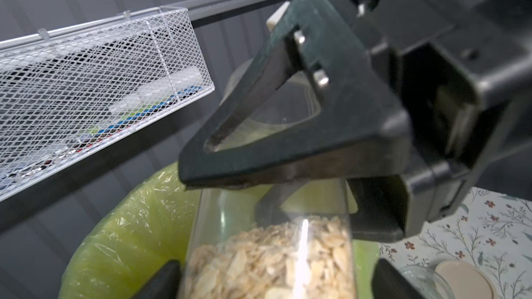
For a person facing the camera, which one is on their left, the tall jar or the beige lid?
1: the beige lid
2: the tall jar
1
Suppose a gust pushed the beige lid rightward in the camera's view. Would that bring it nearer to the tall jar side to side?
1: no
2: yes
1
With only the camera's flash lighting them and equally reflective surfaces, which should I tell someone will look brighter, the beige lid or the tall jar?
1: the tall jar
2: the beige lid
1
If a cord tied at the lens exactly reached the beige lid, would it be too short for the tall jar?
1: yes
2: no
2
